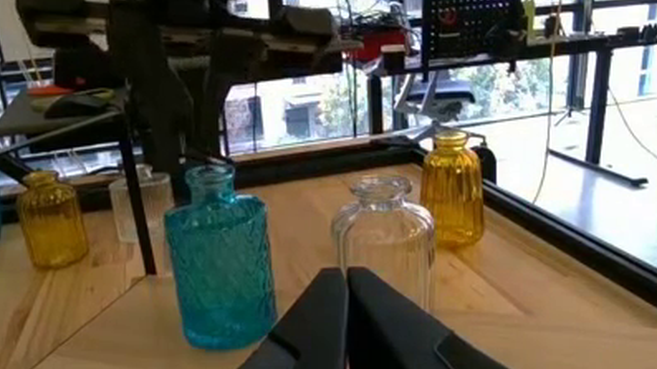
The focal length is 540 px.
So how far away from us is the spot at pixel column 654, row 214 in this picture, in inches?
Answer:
106.8 in.
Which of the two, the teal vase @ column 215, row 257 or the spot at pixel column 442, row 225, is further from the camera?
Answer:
The spot at pixel column 442, row 225.
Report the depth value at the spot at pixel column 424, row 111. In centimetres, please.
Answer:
355.8 cm.
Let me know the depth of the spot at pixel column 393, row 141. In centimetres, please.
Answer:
89.1 cm.
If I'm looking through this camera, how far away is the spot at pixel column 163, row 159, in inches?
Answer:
12.5 in.
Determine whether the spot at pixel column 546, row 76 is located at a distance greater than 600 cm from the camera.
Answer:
No.
